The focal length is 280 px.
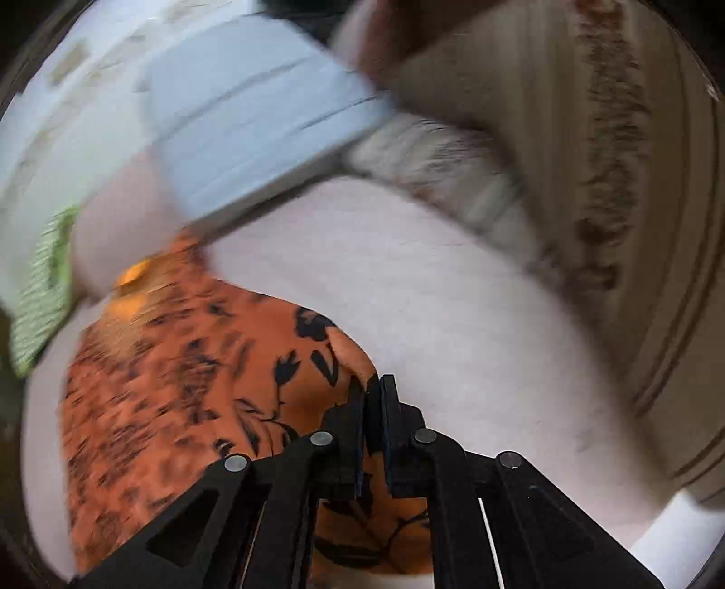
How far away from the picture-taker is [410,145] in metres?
0.33

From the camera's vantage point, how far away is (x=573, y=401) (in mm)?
156

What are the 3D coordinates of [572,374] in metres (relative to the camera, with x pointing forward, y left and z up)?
(0.167, -0.162, -0.051)

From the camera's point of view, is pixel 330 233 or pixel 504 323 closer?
pixel 504 323

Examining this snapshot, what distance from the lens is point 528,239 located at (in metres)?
0.23

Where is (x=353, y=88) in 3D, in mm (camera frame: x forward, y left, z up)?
(370, 19, 384)

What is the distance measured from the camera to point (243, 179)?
380 millimetres

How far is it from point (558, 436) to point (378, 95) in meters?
0.53

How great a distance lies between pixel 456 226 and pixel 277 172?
0.29 meters

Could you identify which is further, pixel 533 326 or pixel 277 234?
pixel 277 234

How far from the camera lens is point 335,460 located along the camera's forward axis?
7.0 centimetres

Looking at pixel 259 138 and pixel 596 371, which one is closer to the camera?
pixel 596 371

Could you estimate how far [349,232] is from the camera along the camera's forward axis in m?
0.31

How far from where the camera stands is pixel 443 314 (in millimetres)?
223

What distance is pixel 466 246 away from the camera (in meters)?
0.26

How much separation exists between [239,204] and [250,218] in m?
0.04

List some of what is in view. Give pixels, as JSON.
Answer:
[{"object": "orange cloth", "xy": [204, 385]}]

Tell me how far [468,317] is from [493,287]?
0.04m
